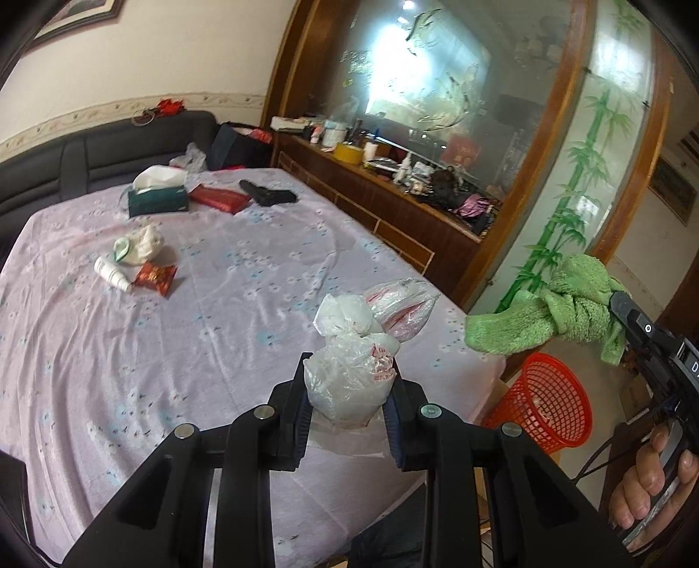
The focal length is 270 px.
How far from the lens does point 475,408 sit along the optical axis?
0.338 meters

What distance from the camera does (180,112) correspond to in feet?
3.534

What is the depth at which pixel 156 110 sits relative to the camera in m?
0.978

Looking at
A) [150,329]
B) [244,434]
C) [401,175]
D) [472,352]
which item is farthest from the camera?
[401,175]

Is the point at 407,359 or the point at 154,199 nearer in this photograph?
the point at 407,359

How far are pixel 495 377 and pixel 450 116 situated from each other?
0.785 m

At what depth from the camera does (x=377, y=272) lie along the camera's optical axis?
1.723 feet

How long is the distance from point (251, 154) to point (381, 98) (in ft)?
2.418

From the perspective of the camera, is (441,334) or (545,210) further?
(545,210)

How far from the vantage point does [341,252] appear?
544mm

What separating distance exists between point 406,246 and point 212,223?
546mm

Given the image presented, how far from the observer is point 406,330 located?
0.420ft

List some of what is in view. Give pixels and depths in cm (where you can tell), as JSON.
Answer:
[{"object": "tabletop", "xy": [219, 328], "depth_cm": 32.0}, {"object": "knotted white plastic bag", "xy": [350, 376], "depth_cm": 9.3}, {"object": "crumpled tissue", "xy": [140, 245], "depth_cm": 32.9}, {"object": "small white bottle", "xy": [112, 273]}, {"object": "red wrapper", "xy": [155, 278], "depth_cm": 31.1}]

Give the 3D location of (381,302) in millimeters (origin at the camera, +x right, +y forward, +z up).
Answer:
(16, 126, -5)

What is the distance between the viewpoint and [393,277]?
20.70 inches

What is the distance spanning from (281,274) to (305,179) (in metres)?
0.754

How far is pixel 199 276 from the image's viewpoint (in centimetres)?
37.8

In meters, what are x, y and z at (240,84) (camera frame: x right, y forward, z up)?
(-0.700, 1.257, 1.351)
